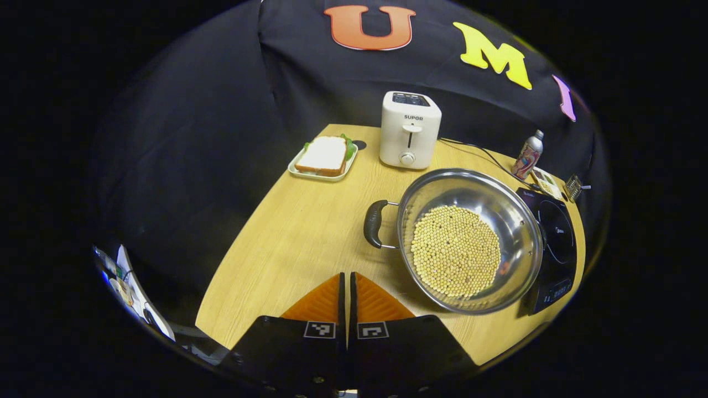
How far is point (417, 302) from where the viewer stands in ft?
0.630

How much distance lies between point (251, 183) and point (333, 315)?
590 mm

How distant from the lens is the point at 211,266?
47.3 cm

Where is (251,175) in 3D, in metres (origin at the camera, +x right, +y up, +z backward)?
(-0.345, 0.106, -0.535)

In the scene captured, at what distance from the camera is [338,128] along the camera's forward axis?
0.507 metres

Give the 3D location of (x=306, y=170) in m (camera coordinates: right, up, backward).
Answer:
(-0.089, 0.071, -0.334)

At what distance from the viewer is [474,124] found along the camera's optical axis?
0.462m

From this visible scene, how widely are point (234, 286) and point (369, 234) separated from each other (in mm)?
232

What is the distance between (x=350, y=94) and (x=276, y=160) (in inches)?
14.84

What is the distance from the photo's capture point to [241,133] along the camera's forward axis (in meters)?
0.447

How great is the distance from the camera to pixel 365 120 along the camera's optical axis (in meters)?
0.558

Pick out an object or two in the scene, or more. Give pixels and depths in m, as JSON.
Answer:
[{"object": "pot", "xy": [469, 239], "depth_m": 0.241}, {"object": "sandwich tray", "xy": [323, 159], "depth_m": 0.340}, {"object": "toaster", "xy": [410, 129], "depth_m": 0.274}]

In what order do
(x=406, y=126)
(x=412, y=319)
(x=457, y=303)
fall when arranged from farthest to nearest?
(x=406, y=126)
(x=457, y=303)
(x=412, y=319)

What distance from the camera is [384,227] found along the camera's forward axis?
27.5 cm

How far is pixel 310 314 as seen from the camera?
0.279ft

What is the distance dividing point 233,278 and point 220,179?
0.386 metres

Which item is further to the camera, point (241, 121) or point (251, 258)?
point (241, 121)
